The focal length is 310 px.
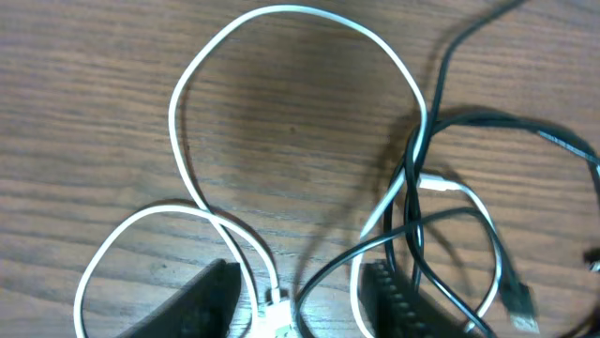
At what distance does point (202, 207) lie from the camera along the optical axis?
170mm

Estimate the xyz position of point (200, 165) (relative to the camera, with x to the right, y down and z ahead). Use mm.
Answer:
(-57, -2, 170)

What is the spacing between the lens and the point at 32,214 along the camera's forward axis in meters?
0.160

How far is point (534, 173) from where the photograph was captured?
193 millimetres

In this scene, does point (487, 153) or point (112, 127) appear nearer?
point (112, 127)

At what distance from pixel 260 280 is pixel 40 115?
0.148m

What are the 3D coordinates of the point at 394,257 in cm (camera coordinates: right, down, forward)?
(5.5, 5.3, 18.1)

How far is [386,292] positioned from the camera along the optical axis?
75 mm

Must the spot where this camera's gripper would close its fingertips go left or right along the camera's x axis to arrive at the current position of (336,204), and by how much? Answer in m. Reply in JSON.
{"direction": "right", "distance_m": 0.021}

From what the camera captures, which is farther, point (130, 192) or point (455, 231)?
point (455, 231)

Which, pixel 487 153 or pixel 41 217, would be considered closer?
pixel 41 217

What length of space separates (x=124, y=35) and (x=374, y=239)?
0.584ft

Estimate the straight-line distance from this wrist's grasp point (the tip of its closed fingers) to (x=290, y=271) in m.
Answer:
0.085

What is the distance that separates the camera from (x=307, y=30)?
0.176m

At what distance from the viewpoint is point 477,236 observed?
18.8 centimetres

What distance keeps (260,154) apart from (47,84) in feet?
0.390

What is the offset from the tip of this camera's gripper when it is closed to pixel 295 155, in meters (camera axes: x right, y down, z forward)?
(-0.003, -0.042, 0.081)

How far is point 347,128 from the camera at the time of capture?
179mm

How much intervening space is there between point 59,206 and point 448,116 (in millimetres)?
227

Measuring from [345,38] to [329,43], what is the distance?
1.0 centimetres

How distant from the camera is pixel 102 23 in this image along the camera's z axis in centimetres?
16.4

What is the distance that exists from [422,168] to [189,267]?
0.147 metres

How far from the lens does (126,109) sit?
16.5 cm

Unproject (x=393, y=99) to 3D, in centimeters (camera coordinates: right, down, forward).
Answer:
(5.5, -4.2, 18.2)

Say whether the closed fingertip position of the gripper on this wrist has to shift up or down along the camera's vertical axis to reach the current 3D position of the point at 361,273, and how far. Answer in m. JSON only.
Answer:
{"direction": "down", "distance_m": 0.028}
